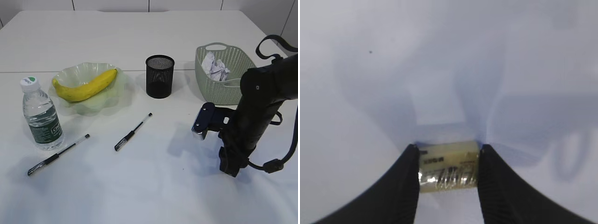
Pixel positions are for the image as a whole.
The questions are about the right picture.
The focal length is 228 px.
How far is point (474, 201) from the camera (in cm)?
13.3
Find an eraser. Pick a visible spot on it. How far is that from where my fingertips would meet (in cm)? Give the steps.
Where the fingertips would meet: pixel (447, 150), depth ≈ 12.1 cm
Eraser: pixel (448, 172), depth ≈ 11.4 cm
Forward = object depth - fingertip depth = 11.4 - 12.1 = -0.7 cm
Right of the fingertips ≈ 0.0 cm
Down from the fingertips ≈ 0.9 cm
Straight-line distance = √(forward² + right² + down²) = √((-0.7)² + 0.0² + 0.9²) = 1.1 cm
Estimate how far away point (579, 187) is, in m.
0.135
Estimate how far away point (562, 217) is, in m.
0.061
